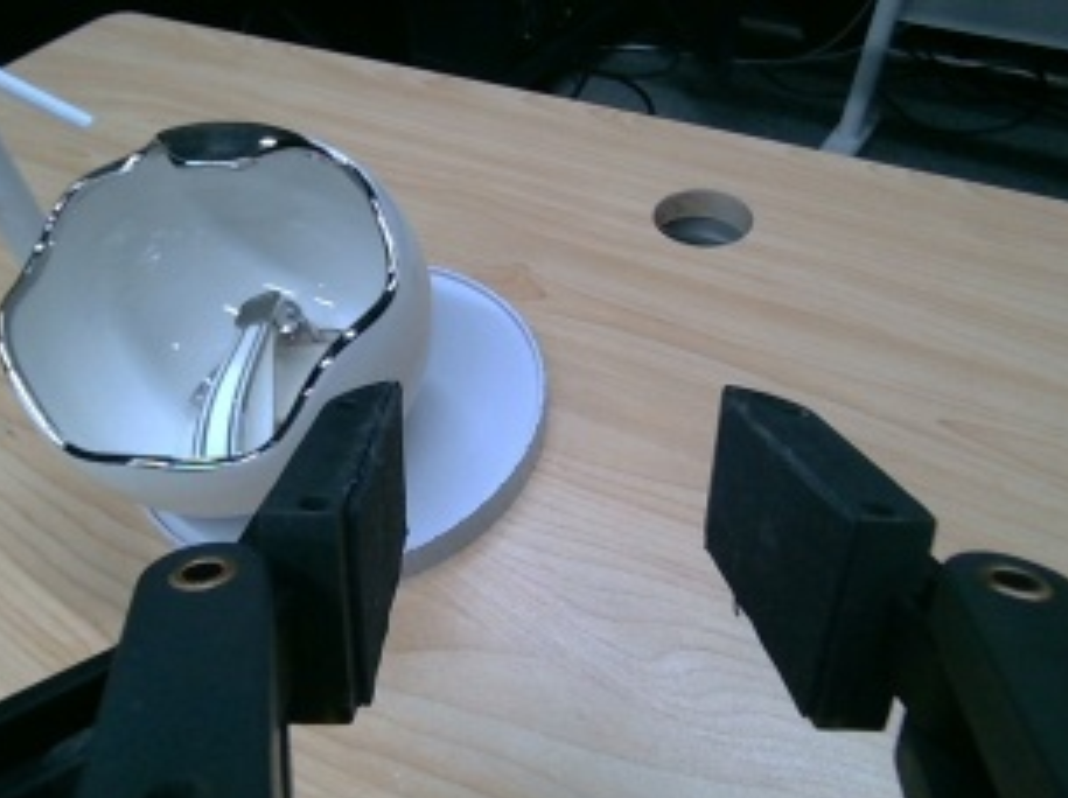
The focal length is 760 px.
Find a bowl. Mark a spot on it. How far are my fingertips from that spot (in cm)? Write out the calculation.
Where the fingertips would meet: pixel (556, 464), depth ~ 11.2 cm
Bowl: pixel (215, 299), depth ~ 29.7 cm
Ahead = object depth - fingertip depth = 29.7 - 11.2 = 18.5 cm
Right of the fingertips ~ -11.9 cm
Down from the fingertips ~ -5.4 cm
Total distance = sqrt(ahead**2 + right**2 + down**2) = sqrt(18.5**2 + (-11.9)**2 + (-5.4)**2) = 22.6 cm
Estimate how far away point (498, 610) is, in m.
0.256
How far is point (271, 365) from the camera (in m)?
0.266
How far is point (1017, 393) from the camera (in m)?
0.300
